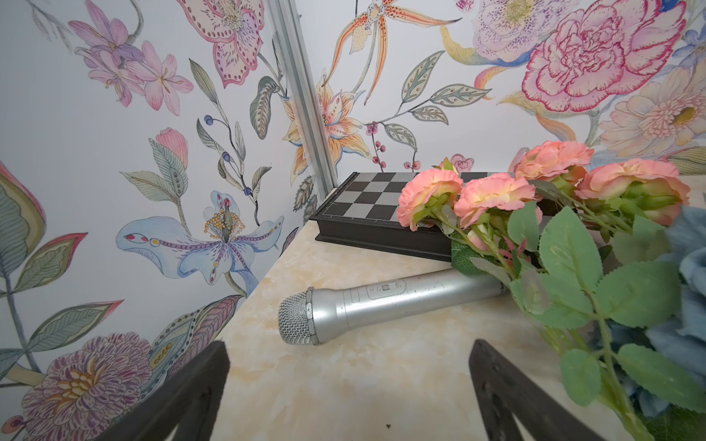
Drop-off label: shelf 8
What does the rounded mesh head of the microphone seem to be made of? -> Metal
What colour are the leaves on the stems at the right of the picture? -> Green
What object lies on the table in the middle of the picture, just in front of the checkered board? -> A microphone
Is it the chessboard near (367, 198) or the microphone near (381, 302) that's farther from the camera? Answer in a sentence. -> The chessboard sits farther back.
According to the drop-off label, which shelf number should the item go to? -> The item should go to shelf 8.
